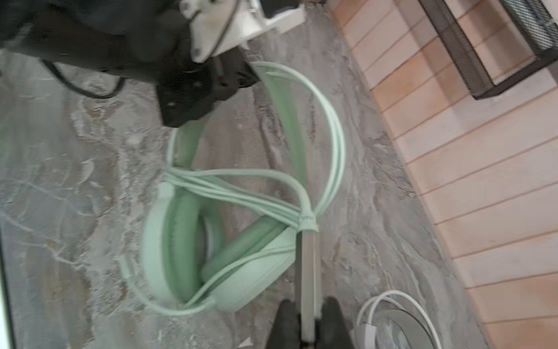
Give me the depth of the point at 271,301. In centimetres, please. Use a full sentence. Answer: The estimated depth of the point at 271,301 from the camera is 51.8 cm.
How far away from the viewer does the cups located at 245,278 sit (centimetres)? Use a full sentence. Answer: From the look of it, the cups located at 245,278 are 29.7 cm from the camera.
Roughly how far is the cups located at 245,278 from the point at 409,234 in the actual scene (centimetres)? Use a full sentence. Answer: Taking depth into account, the cups located at 245,278 and the point at 409,234 are 51.0 cm apart.
